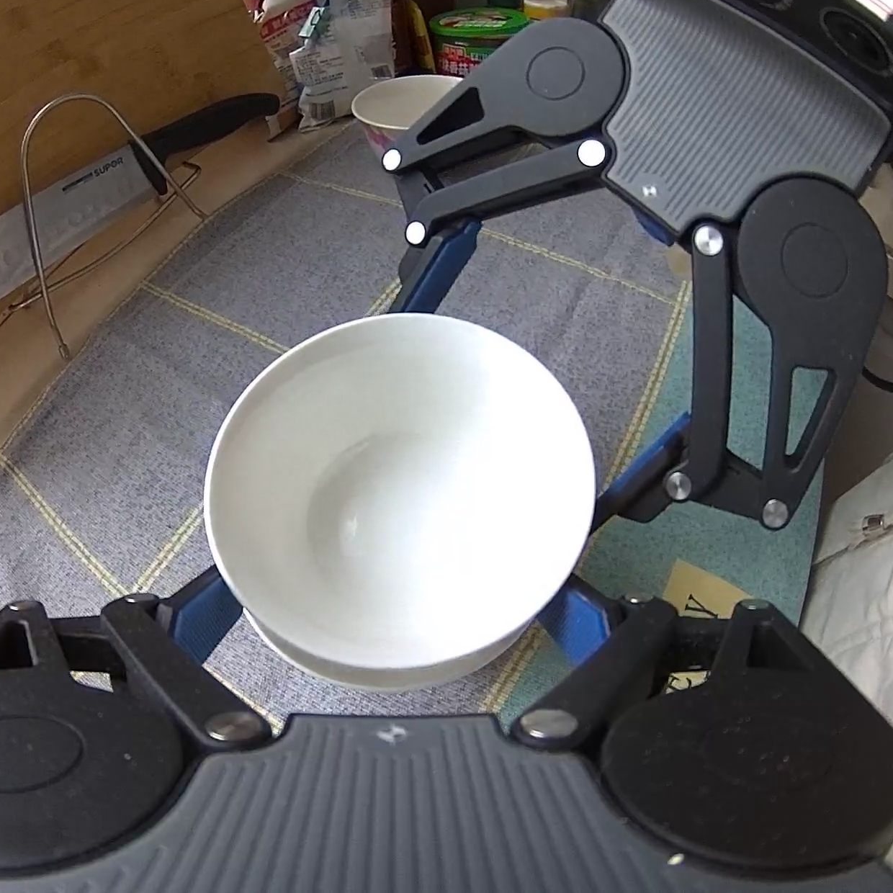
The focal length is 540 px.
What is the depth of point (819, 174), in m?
0.083
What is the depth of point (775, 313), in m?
0.098
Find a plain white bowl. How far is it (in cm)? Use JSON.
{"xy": [399, 481], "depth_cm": 16.8}
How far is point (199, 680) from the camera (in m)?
0.070
